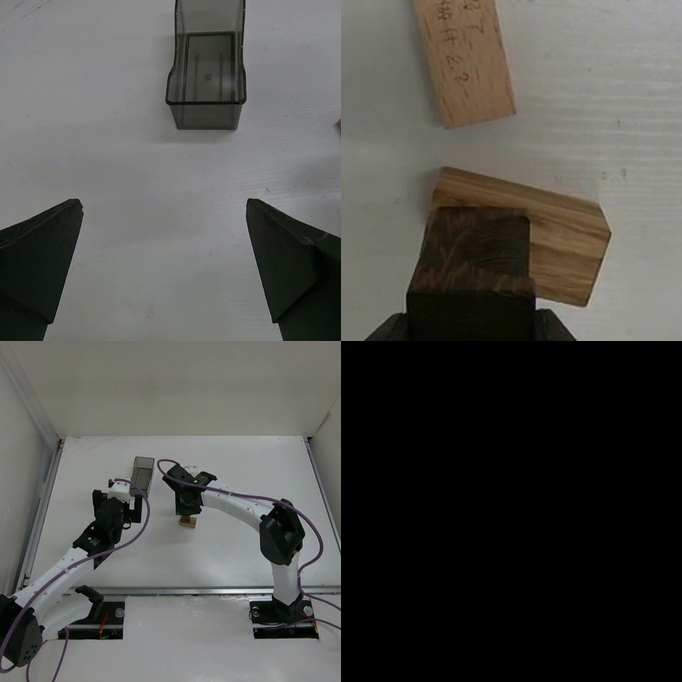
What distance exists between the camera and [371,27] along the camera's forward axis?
20.0 centimetres

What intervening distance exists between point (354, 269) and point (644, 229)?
0.112 meters

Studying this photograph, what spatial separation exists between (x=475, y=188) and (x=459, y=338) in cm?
6.7

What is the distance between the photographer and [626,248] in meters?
0.222

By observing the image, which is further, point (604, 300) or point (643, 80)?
point (604, 300)

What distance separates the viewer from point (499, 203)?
191 millimetres

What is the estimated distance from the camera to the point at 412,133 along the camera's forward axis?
21.0cm

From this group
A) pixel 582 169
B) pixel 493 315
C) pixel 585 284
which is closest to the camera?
pixel 493 315

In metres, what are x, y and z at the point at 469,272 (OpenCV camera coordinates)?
(-0.010, 0.025, 0.141)

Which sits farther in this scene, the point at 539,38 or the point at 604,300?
the point at 604,300

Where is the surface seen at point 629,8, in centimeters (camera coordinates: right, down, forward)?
(3.8, -5.2, 19.9)

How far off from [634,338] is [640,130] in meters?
0.085

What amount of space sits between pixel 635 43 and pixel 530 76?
0.119 feet

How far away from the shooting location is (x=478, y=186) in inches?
7.67

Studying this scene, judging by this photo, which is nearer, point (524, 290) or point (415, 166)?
point (524, 290)

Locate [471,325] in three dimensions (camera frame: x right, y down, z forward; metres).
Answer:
(-0.009, 0.036, 0.134)

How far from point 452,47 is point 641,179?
0.268 feet

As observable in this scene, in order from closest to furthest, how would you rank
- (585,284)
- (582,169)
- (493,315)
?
(493,315)
(585,284)
(582,169)

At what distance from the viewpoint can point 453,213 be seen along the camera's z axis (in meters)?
0.182

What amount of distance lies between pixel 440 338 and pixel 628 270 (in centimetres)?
10.9

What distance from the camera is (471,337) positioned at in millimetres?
134

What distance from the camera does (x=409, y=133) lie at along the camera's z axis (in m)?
0.210

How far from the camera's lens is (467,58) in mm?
190
